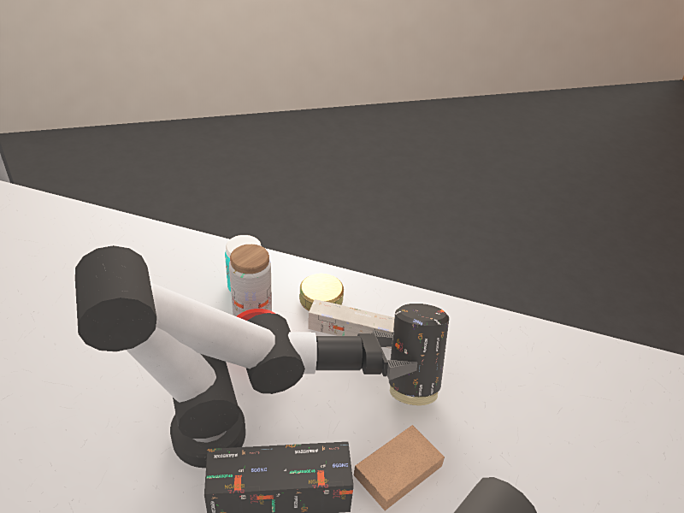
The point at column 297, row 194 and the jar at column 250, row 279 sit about 73 in from each other.
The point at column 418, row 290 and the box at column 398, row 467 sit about 16 in from each other.
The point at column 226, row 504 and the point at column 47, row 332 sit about 20 in from each other.
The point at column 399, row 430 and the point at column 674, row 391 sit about 20 in from each other.
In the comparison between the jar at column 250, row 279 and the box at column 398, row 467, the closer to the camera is the box.
